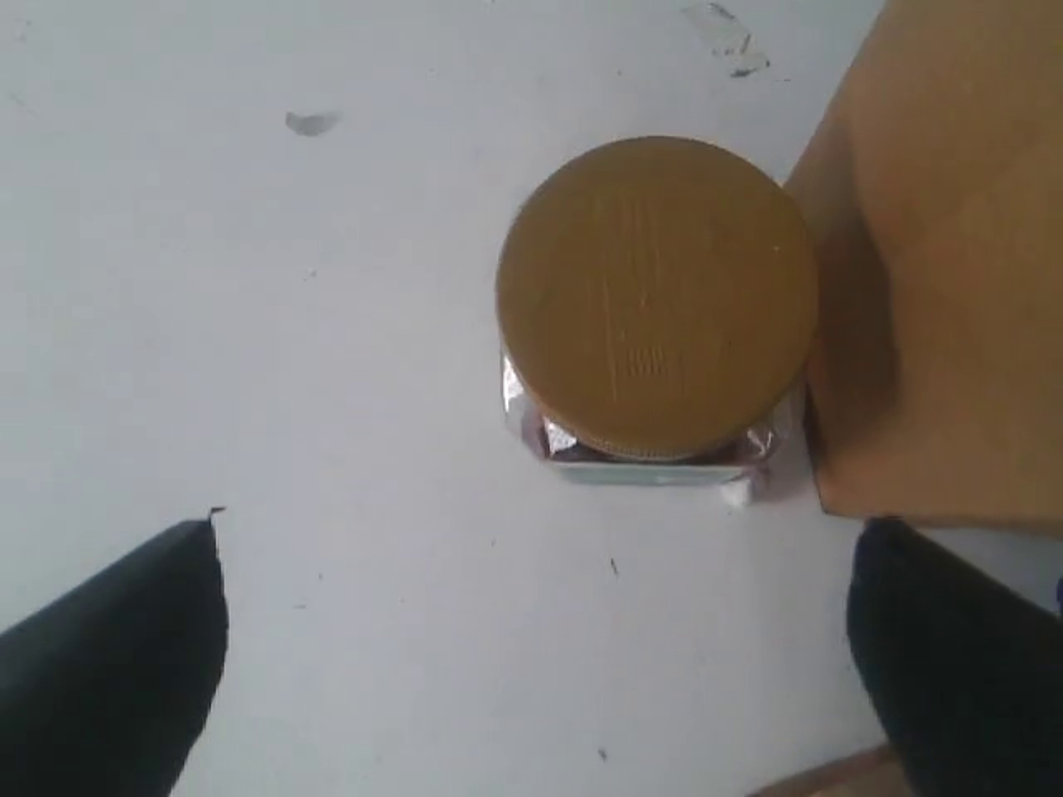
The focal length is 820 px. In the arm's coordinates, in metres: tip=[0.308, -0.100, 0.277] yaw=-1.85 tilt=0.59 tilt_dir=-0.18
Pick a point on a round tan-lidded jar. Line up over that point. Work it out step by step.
Round tan-lidded jar: pixel (655, 286)
Where the gripper would land: (571, 559)
Error right in the image ≈ 0.028 m
Error up in the image ≈ 0.080 m
Image right, in the arm's axes = (cos(yaw), sin(yaw)) = (cos(-1.85), sin(-1.85)) = (-0.276, -0.961)
Image up, in the arm's axes = (-sin(yaw), cos(yaw)) = (0.961, -0.276)
Move = error right × image right + error up × image up = 0.028 × (-0.276, -0.961) + 0.080 × (0.961, -0.276) = (0.069, -0.049) m
Goal = tip + move = (0.308, -0.100) + (0.069, -0.049) = (0.377, -0.149) m
Length of the move = √(0.069² + (-0.049)²) = 0.085 m
Lined up before moving (within 0.02 m)? 0.085 ≥ 0.02, so no
